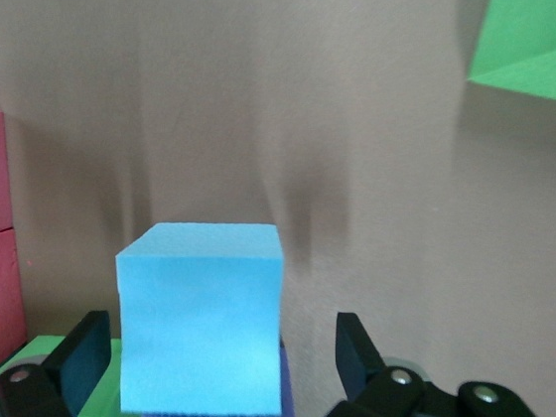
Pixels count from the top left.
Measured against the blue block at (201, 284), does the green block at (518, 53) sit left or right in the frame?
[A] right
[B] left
A
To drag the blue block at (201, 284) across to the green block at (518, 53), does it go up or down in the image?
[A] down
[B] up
B
